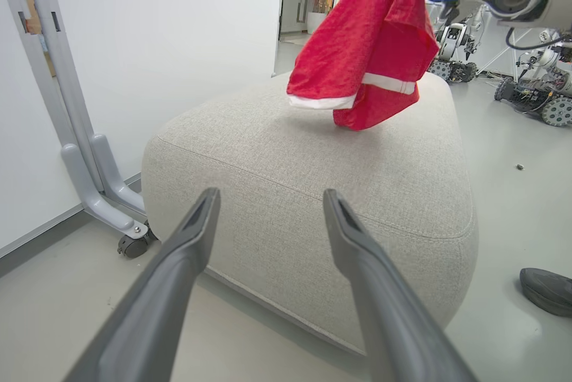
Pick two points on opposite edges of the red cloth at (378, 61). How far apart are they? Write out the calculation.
Real size ≈ 15.3 cm
Endpoints: (312, 34), (419, 78)
Apparent size = √((419 - 312)² + (78 - 34)²) = 116 px
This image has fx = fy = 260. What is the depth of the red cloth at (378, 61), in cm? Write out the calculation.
Distance from the camera = focal length × real size / apparent size = 260 × 15.3 / 116 = 34.3 cm
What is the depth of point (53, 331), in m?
0.468
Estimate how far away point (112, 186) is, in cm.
68.8
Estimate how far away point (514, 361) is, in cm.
48.0
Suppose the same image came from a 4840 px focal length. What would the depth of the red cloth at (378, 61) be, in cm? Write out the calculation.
Distance from the camera = focal length × real size / apparent size = 4840 × 15.3 / 116 = 638.4 cm
